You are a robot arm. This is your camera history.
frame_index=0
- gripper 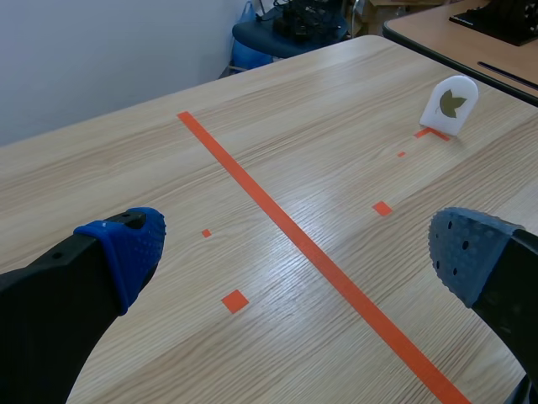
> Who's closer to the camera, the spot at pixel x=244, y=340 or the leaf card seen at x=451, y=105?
The spot at pixel x=244, y=340 is closest.
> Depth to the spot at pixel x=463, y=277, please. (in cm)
9.5 cm from the camera.
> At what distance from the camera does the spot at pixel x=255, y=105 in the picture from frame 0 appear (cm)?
It's 55.6 cm away.
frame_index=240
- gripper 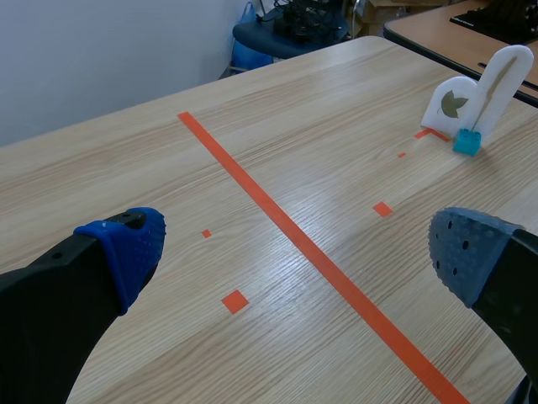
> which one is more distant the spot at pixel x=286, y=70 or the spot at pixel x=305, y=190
The spot at pixel x=286, y=70 is further.
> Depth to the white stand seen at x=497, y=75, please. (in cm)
43.5 cm.
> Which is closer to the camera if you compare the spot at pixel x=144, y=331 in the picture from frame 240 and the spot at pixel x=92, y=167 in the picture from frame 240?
I'd say the spot at pixel x=144, y=331 in the picture from frame 240.
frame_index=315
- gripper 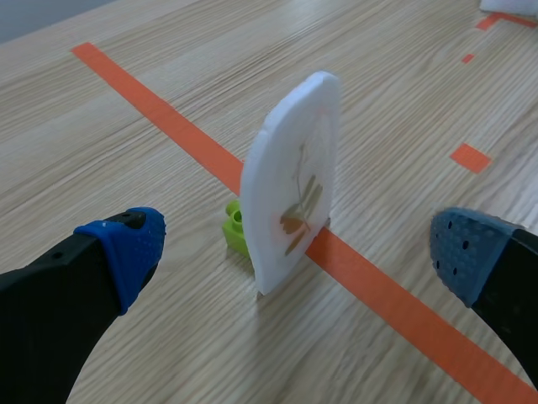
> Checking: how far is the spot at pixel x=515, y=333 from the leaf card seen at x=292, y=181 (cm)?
The distance is about 7.7 cm.
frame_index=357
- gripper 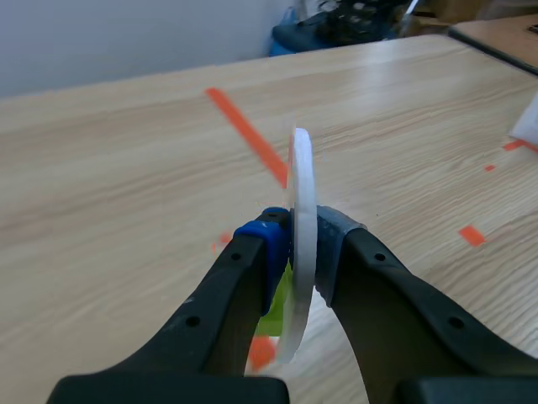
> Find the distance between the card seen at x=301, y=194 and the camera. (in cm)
12.0 cm, roughly.
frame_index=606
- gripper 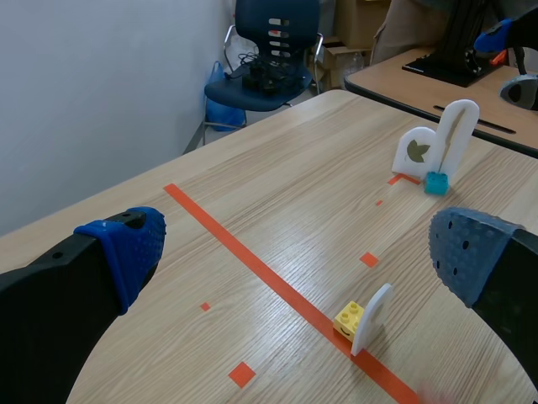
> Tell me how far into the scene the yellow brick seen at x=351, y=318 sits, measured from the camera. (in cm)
The depth is 35.1 cm.
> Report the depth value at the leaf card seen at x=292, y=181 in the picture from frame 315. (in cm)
I'd estimate 11.9 cm.
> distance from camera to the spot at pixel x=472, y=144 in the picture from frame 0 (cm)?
Its depth is about 51.0 cm.
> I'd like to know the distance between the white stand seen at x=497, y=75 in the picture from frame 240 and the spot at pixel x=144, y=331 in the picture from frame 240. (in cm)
Roughly 52.5 cm in a straight line.
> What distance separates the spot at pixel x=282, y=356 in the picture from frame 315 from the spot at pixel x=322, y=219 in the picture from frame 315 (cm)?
Around 7.0 cm.
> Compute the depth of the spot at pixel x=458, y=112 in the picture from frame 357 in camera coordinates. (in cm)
It's about 45.1 cm away.
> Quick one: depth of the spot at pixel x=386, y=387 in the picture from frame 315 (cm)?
Roughly 13.6 cm.
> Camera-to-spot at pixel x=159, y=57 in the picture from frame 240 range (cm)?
Somewhere near 126.1 cm.
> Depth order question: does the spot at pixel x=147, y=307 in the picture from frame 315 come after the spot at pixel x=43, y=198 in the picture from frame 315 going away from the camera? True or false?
False.
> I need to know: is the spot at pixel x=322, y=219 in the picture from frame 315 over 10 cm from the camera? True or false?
True.
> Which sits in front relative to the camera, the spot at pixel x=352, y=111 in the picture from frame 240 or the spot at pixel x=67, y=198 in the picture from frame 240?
The nearer one is the spot at pixel x=67, y=198 in the picture from frame 240.
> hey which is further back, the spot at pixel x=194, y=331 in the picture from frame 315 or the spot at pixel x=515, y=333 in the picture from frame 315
Farther: the spot at pixel x=194, y=331 in the picture from frame 315
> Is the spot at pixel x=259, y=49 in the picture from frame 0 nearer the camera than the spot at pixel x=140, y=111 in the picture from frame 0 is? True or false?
False.
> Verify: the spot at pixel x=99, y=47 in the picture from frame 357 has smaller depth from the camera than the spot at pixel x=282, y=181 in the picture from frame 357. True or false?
False.
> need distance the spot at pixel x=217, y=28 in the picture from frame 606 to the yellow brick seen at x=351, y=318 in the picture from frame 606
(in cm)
~220.2 cm
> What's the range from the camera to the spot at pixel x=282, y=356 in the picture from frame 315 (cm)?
Approximately 14.4 cm.
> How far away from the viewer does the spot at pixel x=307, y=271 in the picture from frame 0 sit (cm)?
35.0 cm from the camera.
